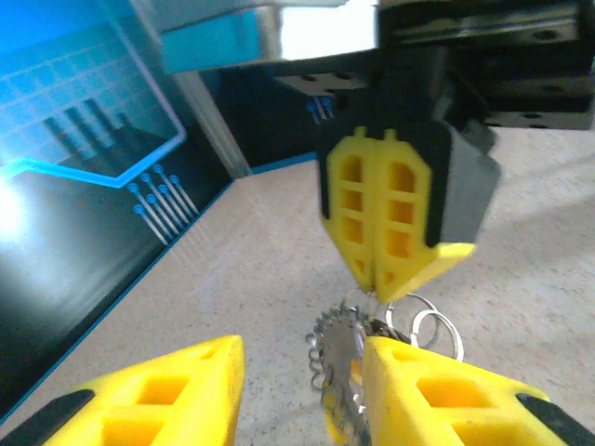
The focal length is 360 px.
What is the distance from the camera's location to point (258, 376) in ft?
1.113

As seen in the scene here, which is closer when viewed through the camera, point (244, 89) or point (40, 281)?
point (40, 281)

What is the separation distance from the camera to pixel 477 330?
0.280 meters

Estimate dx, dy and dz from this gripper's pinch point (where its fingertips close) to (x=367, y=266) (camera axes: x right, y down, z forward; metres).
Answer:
(0.025, -0.018, 0.041)

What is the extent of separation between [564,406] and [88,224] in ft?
2.212

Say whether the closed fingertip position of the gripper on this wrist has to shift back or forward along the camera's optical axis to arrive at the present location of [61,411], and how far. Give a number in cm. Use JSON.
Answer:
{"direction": "back", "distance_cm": 3.5}

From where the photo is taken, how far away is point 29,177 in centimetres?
56.1

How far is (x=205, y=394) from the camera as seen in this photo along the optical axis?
0.063 m

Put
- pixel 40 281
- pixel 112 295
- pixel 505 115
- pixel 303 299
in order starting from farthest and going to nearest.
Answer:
pixel 112 295 → pixel 40 281 → pixel 303 299 → pixel 505 115

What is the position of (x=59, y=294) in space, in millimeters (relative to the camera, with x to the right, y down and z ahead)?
(-381, 115, 575)

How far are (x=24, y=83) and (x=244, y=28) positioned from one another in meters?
0.687

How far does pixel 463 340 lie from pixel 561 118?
8.23 inches

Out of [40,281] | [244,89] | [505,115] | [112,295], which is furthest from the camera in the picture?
[244,89]

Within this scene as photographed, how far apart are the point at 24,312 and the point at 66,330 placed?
6.7cm

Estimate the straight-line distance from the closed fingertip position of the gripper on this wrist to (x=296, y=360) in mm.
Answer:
261

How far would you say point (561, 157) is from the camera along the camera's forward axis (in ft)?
1.331

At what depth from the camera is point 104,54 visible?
68.4 cm

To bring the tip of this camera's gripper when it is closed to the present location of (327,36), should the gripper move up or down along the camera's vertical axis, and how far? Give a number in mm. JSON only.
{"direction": "up", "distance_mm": 72}

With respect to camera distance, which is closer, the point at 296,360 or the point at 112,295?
the point at 296,360

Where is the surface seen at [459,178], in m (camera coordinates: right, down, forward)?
(0.048, -0.013, 0.108)

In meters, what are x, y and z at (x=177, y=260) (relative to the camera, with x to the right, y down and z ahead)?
(-0.213, 0.067, 0.640)

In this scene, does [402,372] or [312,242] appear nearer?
[402,372]

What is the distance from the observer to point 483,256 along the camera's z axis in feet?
1.109

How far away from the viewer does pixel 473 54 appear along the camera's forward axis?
108mm

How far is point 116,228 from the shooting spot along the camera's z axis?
66.5 cm

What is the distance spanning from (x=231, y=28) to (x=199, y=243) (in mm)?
619

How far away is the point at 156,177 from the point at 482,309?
655 millimetres
